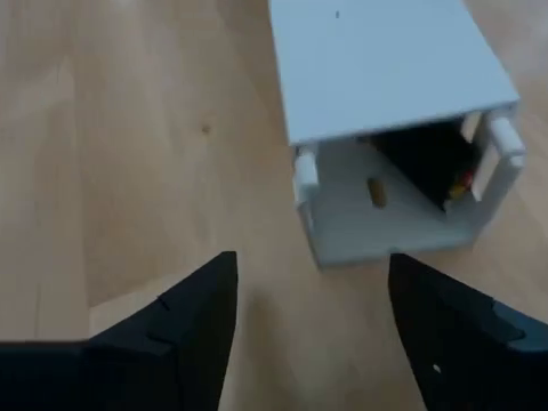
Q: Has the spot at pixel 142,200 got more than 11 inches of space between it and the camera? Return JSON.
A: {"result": false}
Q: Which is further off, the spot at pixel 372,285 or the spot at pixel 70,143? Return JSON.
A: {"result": "spot at pixel 70,143"}
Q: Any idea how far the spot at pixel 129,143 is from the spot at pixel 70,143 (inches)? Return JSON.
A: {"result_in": 1.4}
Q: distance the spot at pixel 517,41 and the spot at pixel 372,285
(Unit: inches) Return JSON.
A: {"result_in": 5.0}
